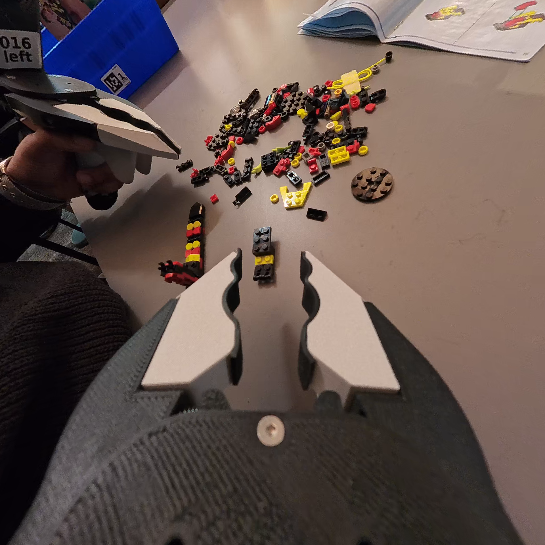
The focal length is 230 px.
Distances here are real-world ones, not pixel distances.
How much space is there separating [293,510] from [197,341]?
49 millimetres

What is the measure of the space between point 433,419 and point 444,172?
0.614 feet

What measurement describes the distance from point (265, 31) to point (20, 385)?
1.665 feet

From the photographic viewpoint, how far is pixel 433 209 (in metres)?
0.17

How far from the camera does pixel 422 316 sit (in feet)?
0.48

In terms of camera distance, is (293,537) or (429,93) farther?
(429,93)

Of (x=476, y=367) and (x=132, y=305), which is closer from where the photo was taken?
(x=476, y=367)

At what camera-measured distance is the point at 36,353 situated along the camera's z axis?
0.544ft

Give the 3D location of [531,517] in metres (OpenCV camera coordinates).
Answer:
(0.117, 0.111, 0.104)

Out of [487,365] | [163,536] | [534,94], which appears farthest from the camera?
[534,94]

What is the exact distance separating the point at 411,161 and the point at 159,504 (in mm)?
237

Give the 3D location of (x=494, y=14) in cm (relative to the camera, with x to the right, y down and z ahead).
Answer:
(20.0, -23.3, 20.6)

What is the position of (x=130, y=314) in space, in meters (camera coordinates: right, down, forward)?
(-0.149, 0.044, 0.241)

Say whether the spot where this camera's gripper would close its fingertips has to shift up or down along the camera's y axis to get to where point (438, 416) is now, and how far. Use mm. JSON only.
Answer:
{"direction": "down", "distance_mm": 50}

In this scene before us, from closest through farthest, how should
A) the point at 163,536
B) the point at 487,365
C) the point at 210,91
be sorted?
the point at 163,536 → the point at 487,365 → the point at 210,91

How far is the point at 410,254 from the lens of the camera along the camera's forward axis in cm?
16.2

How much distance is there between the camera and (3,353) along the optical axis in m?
0.16

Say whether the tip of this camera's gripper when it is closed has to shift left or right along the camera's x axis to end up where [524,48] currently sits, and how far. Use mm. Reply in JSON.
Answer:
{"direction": "right", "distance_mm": 203}

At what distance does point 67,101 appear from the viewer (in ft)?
0.70

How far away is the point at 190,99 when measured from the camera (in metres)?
0.36

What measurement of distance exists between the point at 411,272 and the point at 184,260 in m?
0.20

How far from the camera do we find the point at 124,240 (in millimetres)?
289

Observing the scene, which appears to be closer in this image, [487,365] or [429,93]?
[487,365]

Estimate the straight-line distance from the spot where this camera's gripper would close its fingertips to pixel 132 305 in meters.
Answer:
0.18

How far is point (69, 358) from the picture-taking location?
0.18 m

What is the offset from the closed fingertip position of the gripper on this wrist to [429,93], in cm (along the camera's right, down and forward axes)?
(13.9, -14.5, 5.1)

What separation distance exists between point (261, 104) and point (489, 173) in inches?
9.97
